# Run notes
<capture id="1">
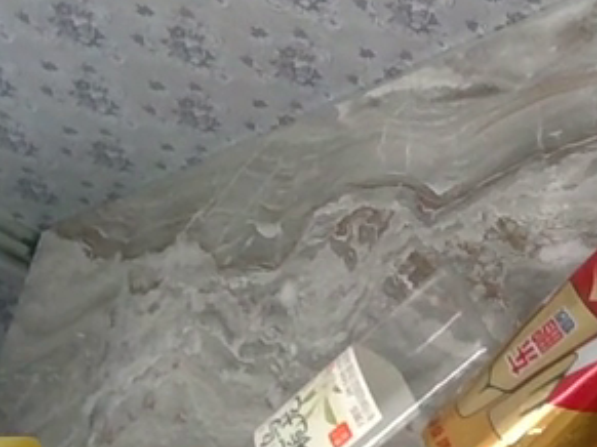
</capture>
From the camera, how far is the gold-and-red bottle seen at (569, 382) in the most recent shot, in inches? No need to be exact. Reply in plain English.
The depth of the gold-and-red bottle seen at (569, 382) in the most recent shot is 13 inches.

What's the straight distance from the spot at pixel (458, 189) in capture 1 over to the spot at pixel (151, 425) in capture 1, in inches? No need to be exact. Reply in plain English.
Straight-line distance, the spot at pixel (458, 189) in capture 1 to the spot at pixel (151, 425) in capture 1: 11 inches.

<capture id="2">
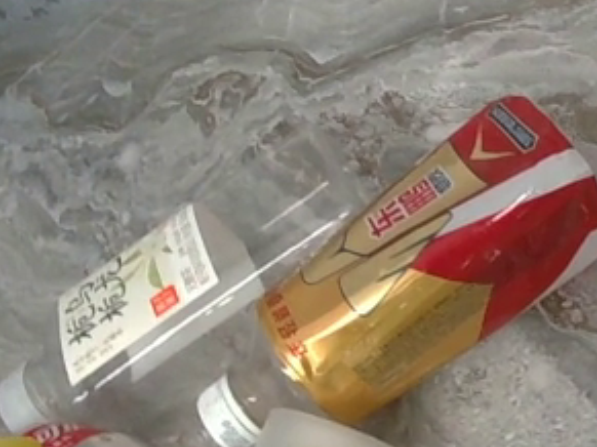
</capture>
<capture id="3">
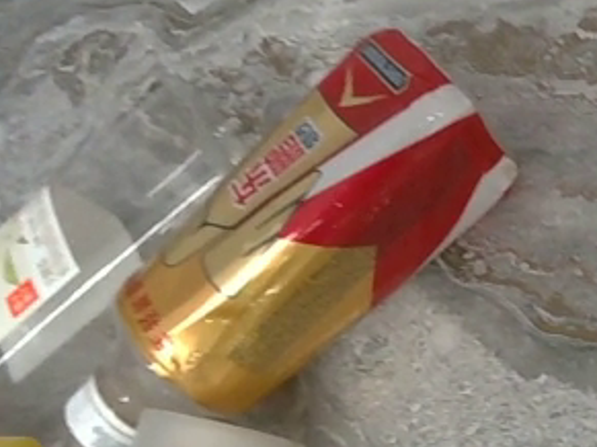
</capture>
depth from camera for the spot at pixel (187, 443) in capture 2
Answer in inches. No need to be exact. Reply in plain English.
Along the camera's viewing axis, the spot at pixel (187, 443) in capture 2 is 15 inches out.

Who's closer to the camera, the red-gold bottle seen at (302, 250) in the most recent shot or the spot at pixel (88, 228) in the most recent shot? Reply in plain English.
Comparing the red-gold bottle seen at (302, 250) in the most recent shot with the spot at pixel (88, 228) in the most recent shot, the nearer to the camera is the red-gold bottle seen at (302, 250) in the most recent shot.

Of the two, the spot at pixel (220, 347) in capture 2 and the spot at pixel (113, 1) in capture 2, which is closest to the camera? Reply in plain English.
When the spot at pixel (220, 347) in capture 2 and the spot at pixel (113, 1) in capture 2 are compared by distance to the camera, the closer is the spot at pixel (220, 347) in capture 2.

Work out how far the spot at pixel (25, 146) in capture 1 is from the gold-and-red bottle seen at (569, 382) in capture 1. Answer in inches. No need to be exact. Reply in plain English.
From the spot at pixel (25, 146) in capture 1 to the gold-and-red bottle seen at (569, 382) in capture 1 it is 24 inches.

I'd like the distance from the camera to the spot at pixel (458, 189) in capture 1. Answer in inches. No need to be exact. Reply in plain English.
The distance between the lens and the spot at pixel (458, 189) in capture 1 is 21 inches.

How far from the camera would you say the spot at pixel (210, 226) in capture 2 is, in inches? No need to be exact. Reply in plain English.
The distance from the camera to the spot at pixel (210, 226) in capture 2 is 15 inches.

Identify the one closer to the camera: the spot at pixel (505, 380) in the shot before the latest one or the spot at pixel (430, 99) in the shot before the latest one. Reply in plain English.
Of the two, the spot at pixel (505, 380) in the shot before the latest one and the spot at pixel (430, 99) in the shot before the latest one, the one nearest the camera is the spot at pixel (505, 380) in the shot before the latest one.

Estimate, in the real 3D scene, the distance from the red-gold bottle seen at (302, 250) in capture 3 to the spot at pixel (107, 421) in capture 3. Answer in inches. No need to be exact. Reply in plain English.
The segment joining the red-gold bottle seen at (302, 250) in capture 3 and the spot at pixel (107, 421) in capture 3 has a length of 4 inches.

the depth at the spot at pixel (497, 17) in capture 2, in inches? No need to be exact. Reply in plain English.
The estimated depth of the spot at pixel (497, 17) in capture 2 from the camera is 17 inches.

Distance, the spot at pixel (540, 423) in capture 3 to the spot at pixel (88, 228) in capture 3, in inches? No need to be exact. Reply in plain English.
The real-world distance between the spot at pixel (540, 423) in capture 3 and the spot at pixel (88, 228) in capture 3 is approximately 8 inches.

